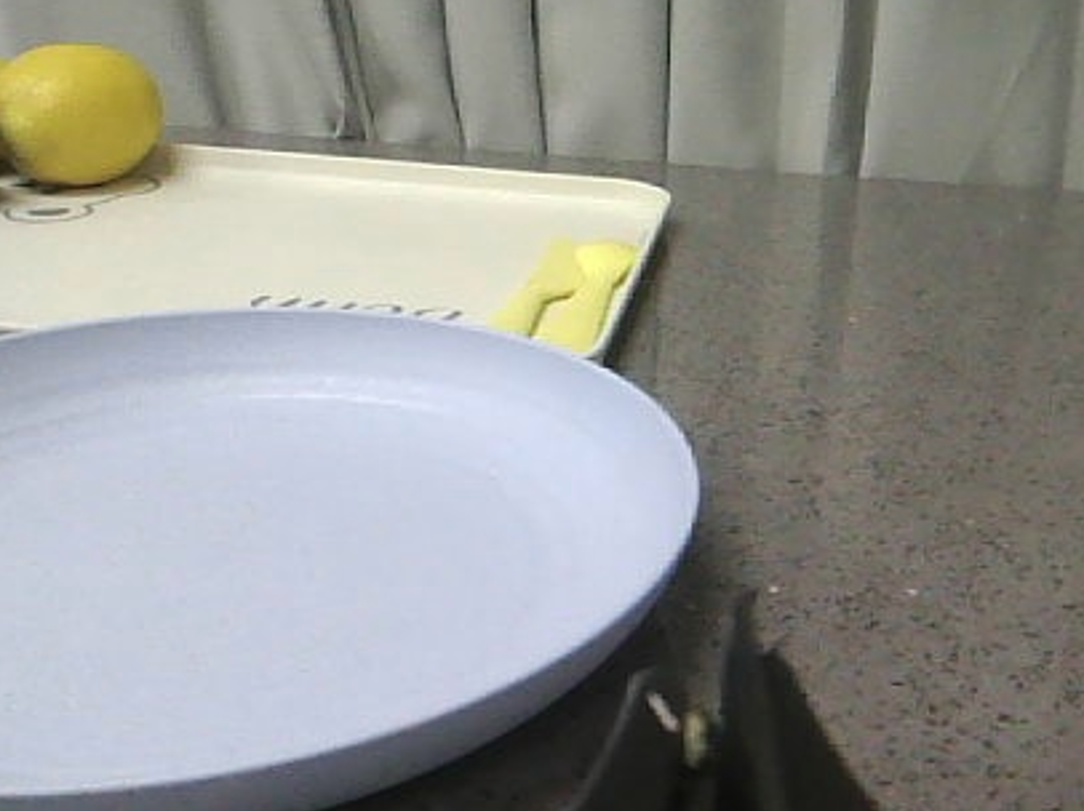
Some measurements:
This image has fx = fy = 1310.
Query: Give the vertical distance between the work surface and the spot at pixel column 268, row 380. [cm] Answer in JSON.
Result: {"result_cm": 1.6}
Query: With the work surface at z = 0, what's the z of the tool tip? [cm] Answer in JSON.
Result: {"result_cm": 9.2}
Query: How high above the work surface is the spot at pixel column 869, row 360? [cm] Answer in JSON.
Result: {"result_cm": 0.0}
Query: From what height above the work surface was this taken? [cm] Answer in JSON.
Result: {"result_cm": 16.6}
